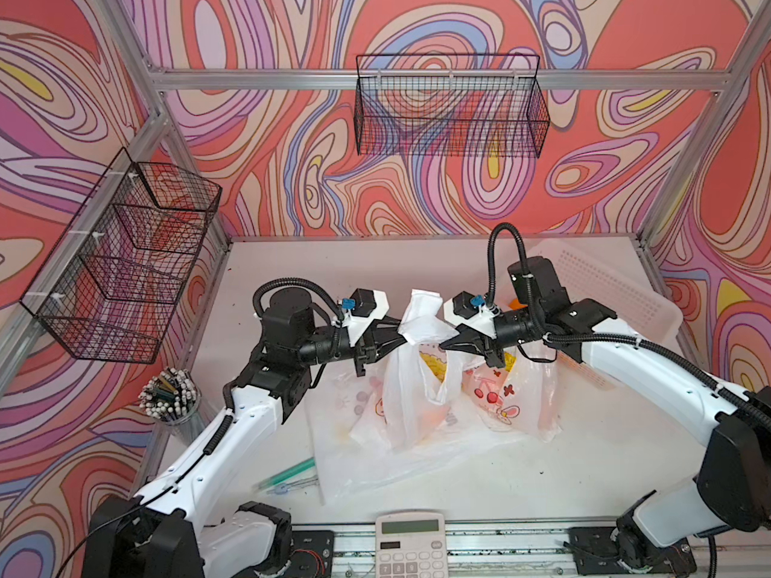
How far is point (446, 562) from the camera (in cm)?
74.0
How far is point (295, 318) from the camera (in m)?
0.588
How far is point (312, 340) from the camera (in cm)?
64.5
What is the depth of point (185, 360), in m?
1.042
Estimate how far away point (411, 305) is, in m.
0.676
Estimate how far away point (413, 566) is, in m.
0.722
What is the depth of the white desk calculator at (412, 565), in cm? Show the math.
Endpoints: (375, 565), (448, 565)
Physical size ≈ 11.9 cm
Apparent size = 448 - 375 = 73 px
Focal length ≈ 440 px
Depth = focal length × physical size / apparent size = 440 × 11.9 / 73 = 71.7 cm
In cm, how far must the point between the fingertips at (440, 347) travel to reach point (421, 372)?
5.3
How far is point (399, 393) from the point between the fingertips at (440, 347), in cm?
10.6
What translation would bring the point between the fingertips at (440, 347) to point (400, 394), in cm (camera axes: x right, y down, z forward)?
-6.9, 8.1, 0.0
